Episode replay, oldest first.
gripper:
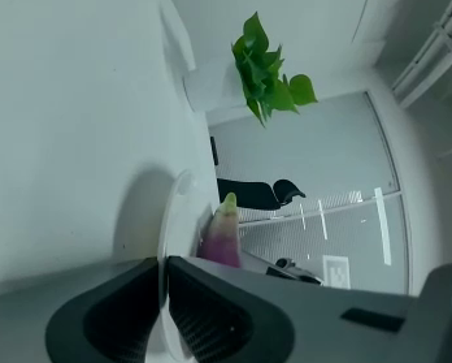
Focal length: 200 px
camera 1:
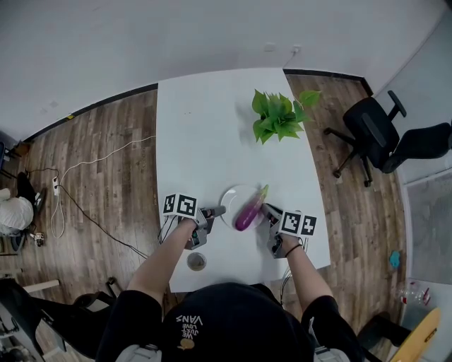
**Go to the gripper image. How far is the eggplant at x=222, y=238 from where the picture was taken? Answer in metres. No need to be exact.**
0.19 meters

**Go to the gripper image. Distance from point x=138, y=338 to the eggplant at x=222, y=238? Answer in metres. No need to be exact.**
0.12 meters

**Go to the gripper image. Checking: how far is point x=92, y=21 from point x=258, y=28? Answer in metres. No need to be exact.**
0.30 meters

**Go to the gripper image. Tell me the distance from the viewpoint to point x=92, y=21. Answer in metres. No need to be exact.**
0.09 meters

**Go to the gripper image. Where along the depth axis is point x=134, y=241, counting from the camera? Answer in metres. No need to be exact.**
0.11 meters

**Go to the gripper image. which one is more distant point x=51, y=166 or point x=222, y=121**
Point x=222, y=121

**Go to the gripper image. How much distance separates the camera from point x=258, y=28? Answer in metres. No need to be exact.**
0.29 meters

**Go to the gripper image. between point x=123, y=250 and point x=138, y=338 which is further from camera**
Point x=123, y=250

